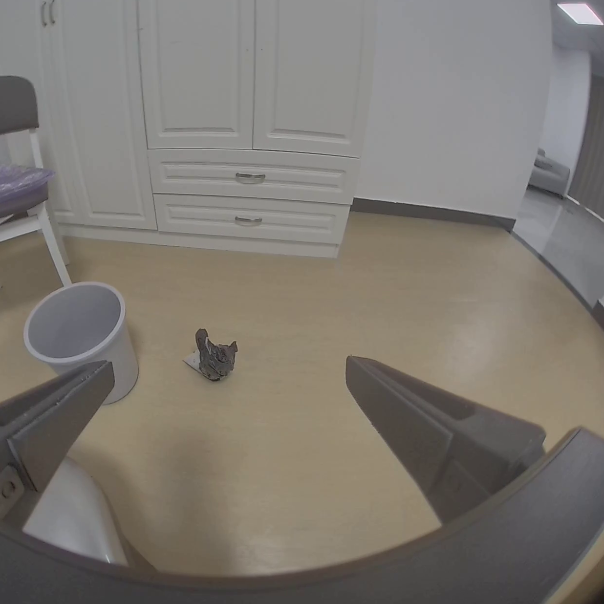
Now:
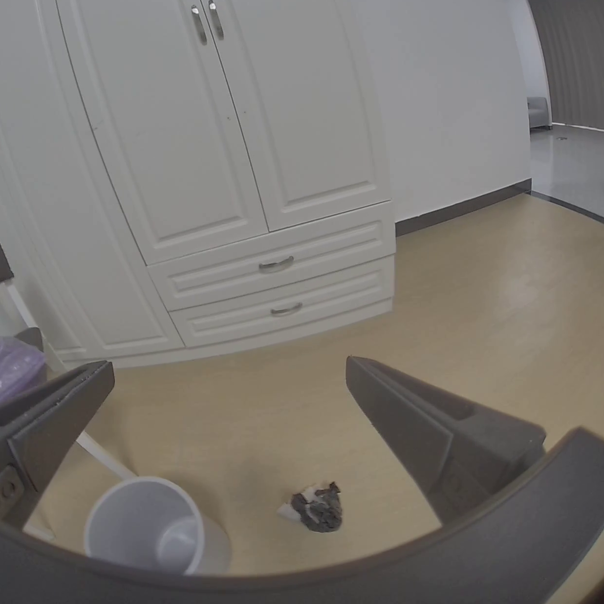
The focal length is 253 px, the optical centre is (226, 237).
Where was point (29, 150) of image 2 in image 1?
[81, 32]
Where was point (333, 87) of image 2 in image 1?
[338, 52]
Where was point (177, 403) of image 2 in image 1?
[136, 271]
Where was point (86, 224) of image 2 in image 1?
[110, 102]
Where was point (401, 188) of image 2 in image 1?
[387, 171]
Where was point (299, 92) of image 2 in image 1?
[309, 47]
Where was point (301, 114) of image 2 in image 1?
[305, 64]
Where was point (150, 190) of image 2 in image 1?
[169, 88]
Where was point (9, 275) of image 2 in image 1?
[35, 125]
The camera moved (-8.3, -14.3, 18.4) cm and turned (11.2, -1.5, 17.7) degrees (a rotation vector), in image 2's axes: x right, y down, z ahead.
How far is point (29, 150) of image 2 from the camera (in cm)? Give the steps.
In image 1: (81, 32)
Lens distortion: too large to triangulate
Estimated depth ≈ 65.6 cm
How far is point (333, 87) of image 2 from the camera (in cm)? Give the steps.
In image 1: (338, 52)
Lens distortion: too large to triangulate
Estimated depth ≈ 58.4 cm
